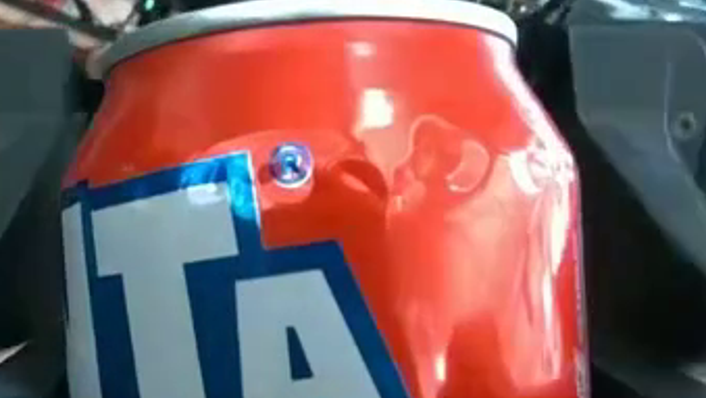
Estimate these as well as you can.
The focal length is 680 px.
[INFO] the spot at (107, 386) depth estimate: 7.0 centimetres
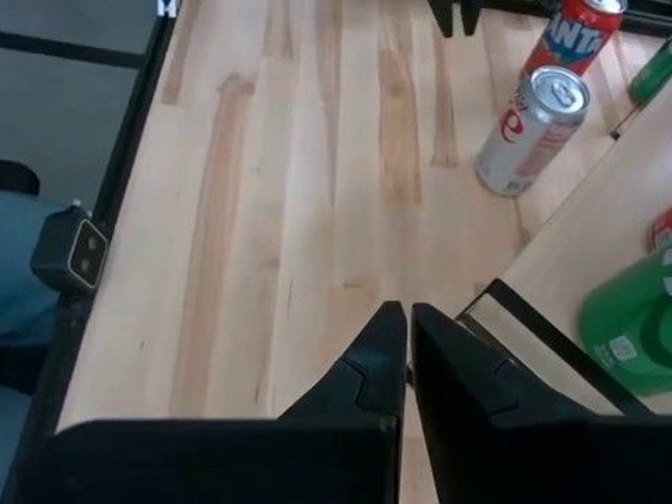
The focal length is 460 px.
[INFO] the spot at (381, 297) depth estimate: 39.9 centimetres
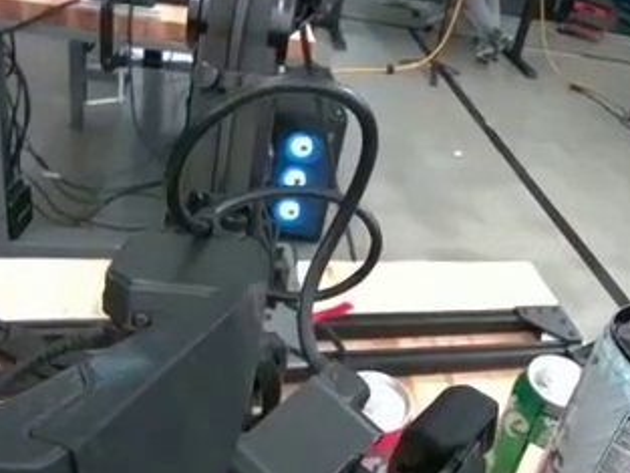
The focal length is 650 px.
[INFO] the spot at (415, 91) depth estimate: 353.6 centimetres
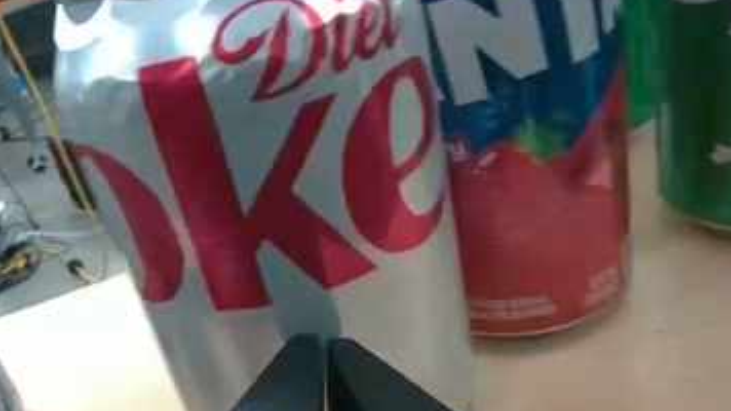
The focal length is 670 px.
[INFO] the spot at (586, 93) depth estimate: 16.2 centimetres
